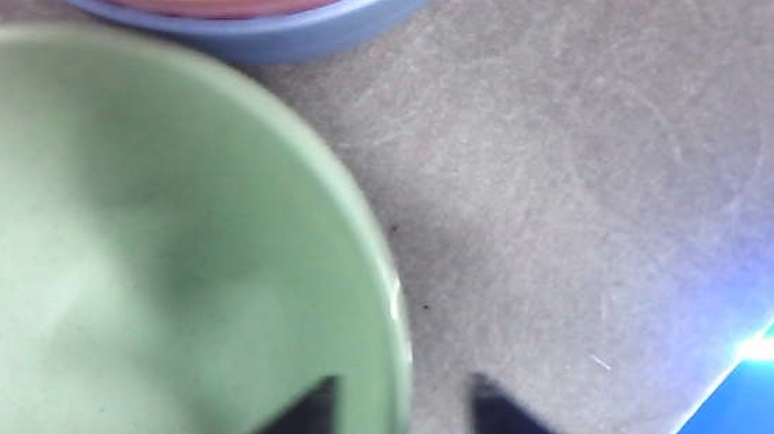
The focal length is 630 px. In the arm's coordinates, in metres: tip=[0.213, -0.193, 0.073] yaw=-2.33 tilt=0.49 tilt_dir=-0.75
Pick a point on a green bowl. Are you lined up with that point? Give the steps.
Green bowl: pixel (157, 282)
Spot straight below the gripper: (406, 380)
Error right in the picture ~ -0.078 m
Error up in the picture ~ 0.031 m
Picture right, in the arm's axes = (cos(yaw), sin(yaw)) = (cos(-2.33), sin(-2.33)) = (-0.688, -0.725)
Picture up, in the arm's axes = (-sin(yaw), cos(yaw)) = (0.725, -0.688)
Move = error right * picture right + error up * picture up = -0.078 * (-0.688, -0.725) + 0.031 * (0.725, -0.688) = (0.076, 0.035) m
Goal = tip + move = (0.213, -0.193) + (0.076, 0.035) = (0.289, -0.158) m
Distance to move = sqrt(0.076**2 + 0.035**2) = 0.084 m
Lined up (within 0.02 m)? 0.084 >= 0.02, so no
